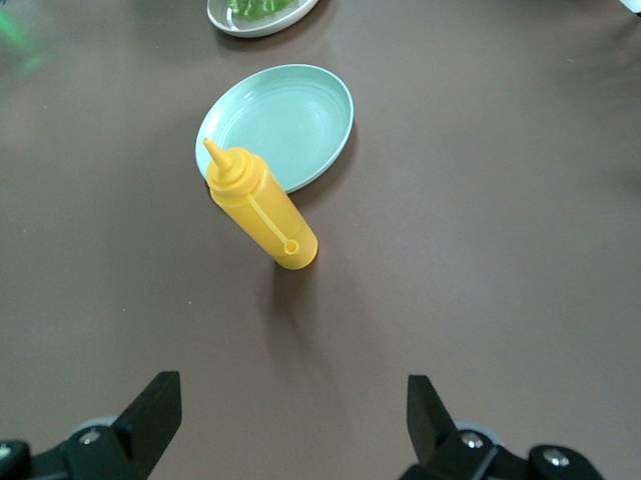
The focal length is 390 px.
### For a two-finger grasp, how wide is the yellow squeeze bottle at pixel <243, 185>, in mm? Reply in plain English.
The yellow squeeze bottle at pixel <243, 185> is approximately 44 mm in width.

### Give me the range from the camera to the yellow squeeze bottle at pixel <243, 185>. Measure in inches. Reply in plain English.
The camera sees the yellow squeeze bottle at pixel <243, 185> at a depth of 11 in.

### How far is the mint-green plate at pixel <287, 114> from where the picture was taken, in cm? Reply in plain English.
The mint-green plate at pixel <287, 114> is at a depth of 48 cm.

